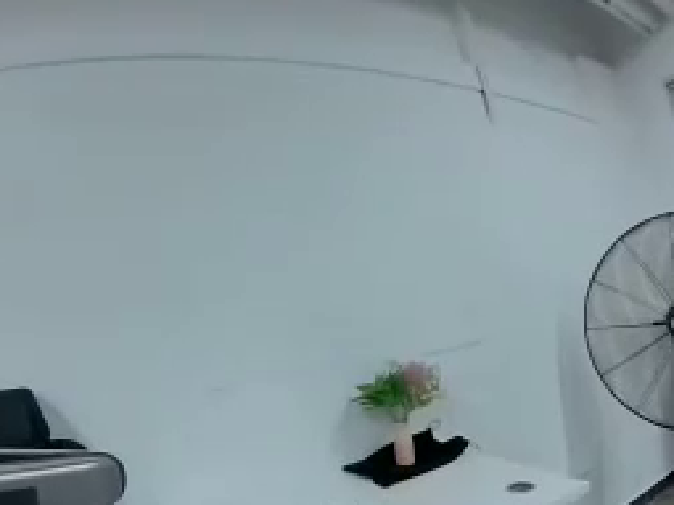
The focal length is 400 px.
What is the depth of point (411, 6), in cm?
150.4
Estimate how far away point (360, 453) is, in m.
1.201
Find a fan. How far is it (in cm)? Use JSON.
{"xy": [656, 289], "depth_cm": 120.9}
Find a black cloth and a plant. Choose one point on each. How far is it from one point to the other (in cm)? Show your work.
Black cloth: at (432, 456), depth ≈ 113.0 cm
Plant: at (403, 389), depth ≈ 112.4 cm
Offset across the image ≈ 22.5 cm
Depth offset = 113.0 - 112.4 = 0.6 cm
Distance = √(offset across the image² + depth offset²) = √(22.5² + 0.6²) = 22.5 cm
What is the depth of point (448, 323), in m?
1.361
